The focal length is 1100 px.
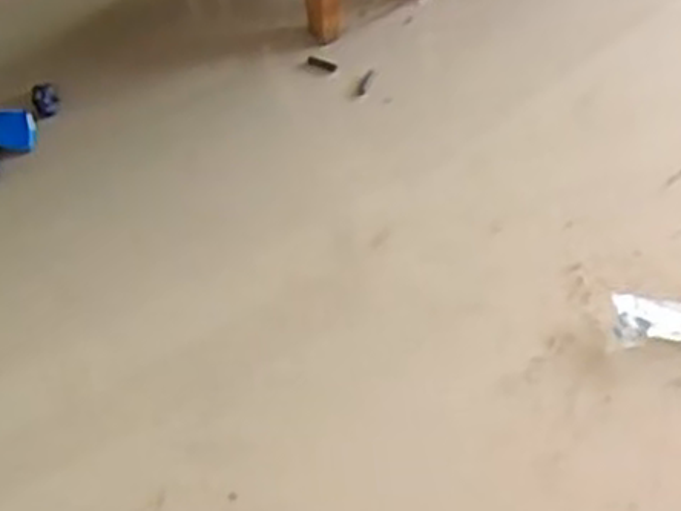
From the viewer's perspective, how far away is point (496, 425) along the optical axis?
1.38 meters

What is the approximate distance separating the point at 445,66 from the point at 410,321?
54.1cm

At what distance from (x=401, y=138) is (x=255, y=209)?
0.834 feet

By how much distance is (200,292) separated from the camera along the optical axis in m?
1.72

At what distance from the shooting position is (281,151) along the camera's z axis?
176.1 centimetres

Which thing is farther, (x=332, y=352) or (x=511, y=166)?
(x=511, y=166)

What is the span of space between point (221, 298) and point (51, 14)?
696mm

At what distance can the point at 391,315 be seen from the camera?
4.930ft

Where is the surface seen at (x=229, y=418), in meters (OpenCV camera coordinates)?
(-0.143, 0.209, 1.397)

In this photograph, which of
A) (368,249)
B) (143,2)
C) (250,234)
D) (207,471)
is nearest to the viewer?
(207,471)

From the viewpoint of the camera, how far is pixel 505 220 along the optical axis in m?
1.60

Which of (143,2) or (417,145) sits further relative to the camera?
(143,2)

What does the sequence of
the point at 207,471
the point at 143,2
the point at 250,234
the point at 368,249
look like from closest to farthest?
the point at 207,471, the point at 368,249, the point at 250,234, the point at 143,2

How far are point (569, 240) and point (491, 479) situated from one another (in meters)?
0.40

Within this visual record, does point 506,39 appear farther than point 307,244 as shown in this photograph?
Yes

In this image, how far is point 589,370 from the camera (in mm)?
1422

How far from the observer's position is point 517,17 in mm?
1930

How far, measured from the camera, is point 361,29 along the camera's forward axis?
75.79 inches

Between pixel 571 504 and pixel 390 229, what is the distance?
0.49 m

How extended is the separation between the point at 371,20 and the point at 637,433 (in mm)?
920

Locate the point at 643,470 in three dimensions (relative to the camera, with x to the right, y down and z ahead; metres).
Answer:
(0.356, 0.253, 1.305)

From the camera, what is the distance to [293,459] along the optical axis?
1350 millimetres

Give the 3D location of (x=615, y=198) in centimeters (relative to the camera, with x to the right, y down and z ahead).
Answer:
(39.3, -8.0, 160.6)
